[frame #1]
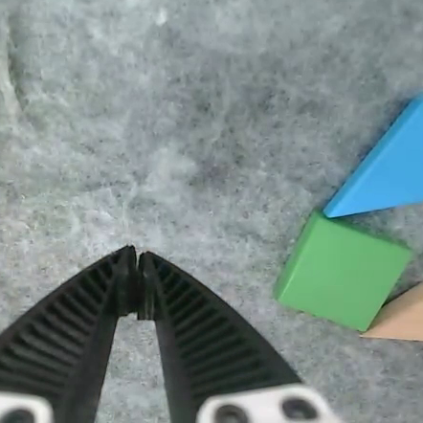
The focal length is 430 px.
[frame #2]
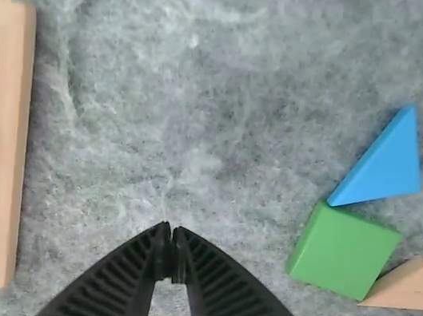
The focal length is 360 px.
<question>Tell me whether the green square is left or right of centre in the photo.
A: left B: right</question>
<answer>B</answer>
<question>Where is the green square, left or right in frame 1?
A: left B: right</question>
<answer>B</answer>
